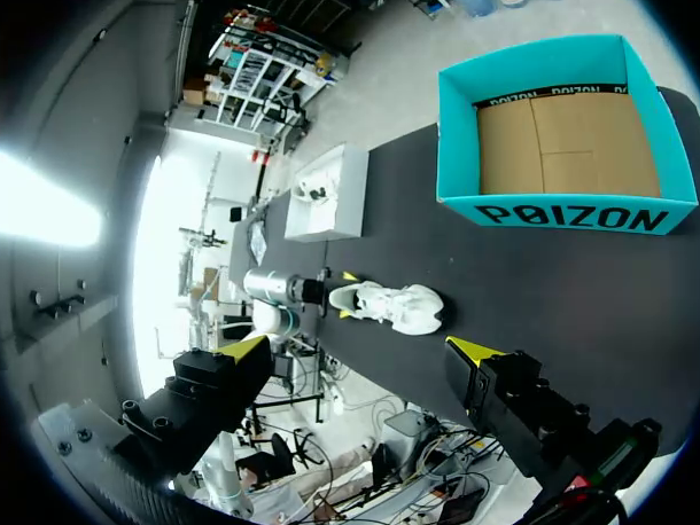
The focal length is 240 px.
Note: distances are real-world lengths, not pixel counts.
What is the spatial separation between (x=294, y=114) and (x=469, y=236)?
14.420ft

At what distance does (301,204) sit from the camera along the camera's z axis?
1.007 meters

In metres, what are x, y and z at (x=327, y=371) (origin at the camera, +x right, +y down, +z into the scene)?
(-0.222, 1.055, 2.170)

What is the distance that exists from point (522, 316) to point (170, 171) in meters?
5.559

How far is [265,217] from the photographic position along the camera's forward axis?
1629 mm

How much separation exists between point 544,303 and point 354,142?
240.7 cm

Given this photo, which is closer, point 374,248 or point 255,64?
point 374,248

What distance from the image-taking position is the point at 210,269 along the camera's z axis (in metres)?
4.090

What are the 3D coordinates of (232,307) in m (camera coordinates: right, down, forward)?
(-2.501, 0.971, 4.684)

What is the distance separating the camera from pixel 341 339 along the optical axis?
0.759 metres

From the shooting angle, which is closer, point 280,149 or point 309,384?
point 309,384

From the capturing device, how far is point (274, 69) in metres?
3.298

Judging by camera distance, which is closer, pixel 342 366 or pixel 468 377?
pixel 468 377

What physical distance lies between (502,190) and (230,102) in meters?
5.551

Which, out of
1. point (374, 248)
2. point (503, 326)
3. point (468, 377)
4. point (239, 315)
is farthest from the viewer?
point (239, 315)

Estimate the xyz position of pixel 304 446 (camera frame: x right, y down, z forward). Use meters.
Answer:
(-0.602, 2.360, 2.416)

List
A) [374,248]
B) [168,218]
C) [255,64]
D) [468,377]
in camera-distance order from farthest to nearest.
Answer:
1. [168,218]
2. [255,64]
3. [374,248]
4. [468,377]

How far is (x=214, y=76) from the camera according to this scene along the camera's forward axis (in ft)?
9.161

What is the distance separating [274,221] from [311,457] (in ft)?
9.358

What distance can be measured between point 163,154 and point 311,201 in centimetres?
499.0

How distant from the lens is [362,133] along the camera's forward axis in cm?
220.3

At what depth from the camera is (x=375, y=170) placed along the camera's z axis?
710 millimetres

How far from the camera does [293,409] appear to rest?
2.770 m
